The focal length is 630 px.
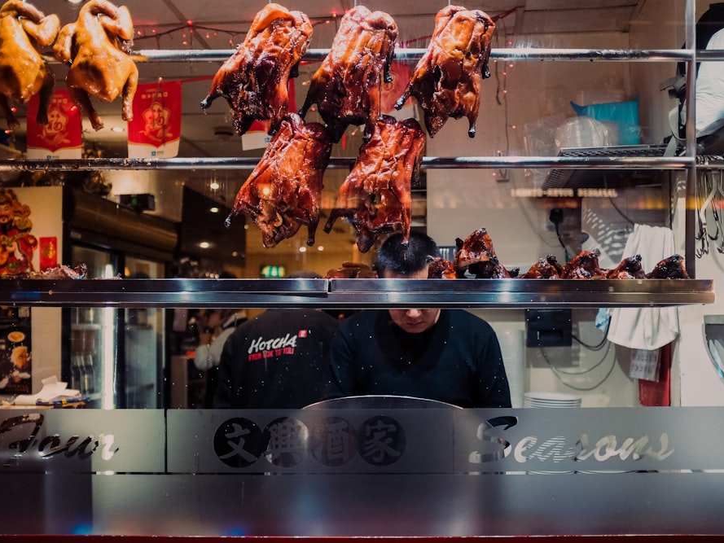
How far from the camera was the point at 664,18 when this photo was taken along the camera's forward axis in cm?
339

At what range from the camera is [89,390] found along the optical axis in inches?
133

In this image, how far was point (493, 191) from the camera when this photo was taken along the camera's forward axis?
11.6ft

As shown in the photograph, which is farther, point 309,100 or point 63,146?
point 63,146

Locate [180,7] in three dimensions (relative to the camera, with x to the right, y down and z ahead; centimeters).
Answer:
(-92, -133, 318)

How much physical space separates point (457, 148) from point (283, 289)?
181 cm

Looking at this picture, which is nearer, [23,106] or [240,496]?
[240,496]

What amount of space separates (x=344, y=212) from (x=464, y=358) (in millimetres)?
1182

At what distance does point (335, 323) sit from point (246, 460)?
87cm

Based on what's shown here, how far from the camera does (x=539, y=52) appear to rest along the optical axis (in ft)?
6.91

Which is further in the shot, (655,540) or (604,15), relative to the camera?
(604,15)

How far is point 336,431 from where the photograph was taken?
2.46 m

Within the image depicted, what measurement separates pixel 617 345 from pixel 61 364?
2924 mm

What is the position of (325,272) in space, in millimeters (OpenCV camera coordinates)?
(-199, 4, 3425)

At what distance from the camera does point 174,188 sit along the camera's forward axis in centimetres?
399

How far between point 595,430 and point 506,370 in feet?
2.50

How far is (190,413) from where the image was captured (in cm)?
247

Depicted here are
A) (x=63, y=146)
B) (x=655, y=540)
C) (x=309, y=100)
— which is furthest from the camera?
(x=63, y=146)

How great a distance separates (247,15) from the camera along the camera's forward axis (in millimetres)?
3157

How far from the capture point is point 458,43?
2007 mm

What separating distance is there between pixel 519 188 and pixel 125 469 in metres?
2.42

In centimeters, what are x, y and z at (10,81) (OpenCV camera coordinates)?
(-119, -64, 213)

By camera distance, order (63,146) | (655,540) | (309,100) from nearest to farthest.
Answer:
(655,540), (309,100), (63,146)
